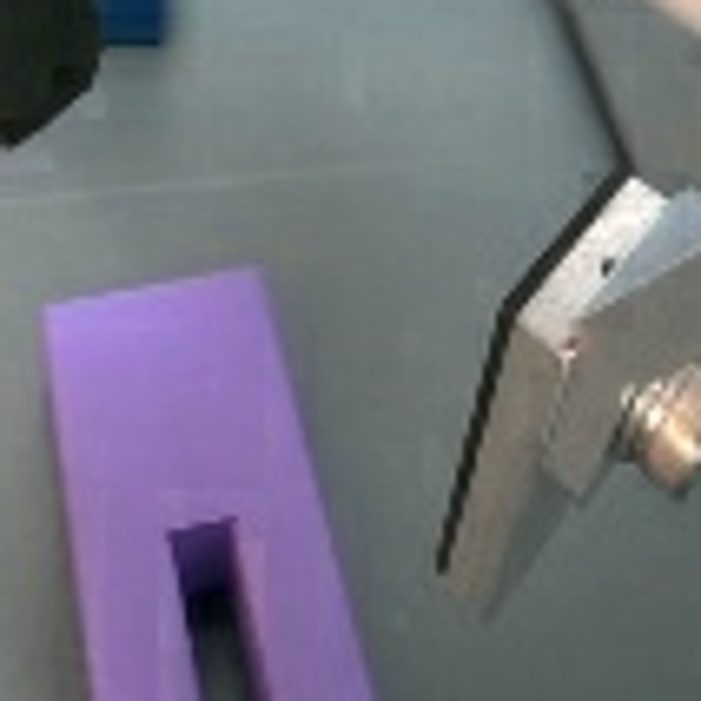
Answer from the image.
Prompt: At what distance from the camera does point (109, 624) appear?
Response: 19.2 cm or so.

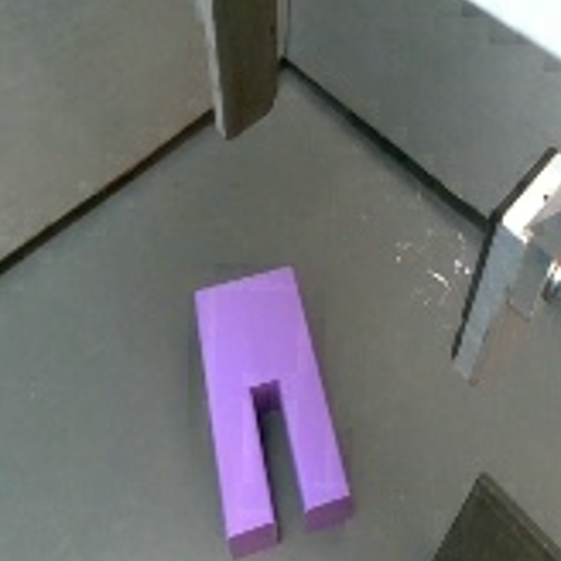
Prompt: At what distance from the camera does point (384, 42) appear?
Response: 35.3 cm or so.

